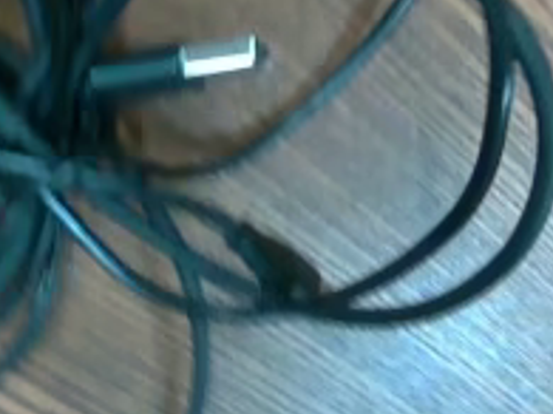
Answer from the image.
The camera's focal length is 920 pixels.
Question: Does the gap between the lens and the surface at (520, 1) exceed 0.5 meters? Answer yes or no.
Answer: No

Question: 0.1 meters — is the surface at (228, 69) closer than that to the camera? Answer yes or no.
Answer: No

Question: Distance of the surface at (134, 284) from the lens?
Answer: I'd estimate 20.8 centimeters.

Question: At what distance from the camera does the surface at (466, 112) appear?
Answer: Roughly 21.9 centimeters.

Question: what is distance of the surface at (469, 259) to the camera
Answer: About 23.4 centimeters from the camera.

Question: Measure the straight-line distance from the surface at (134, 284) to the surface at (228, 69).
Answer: Just about 5.3 centimeters.

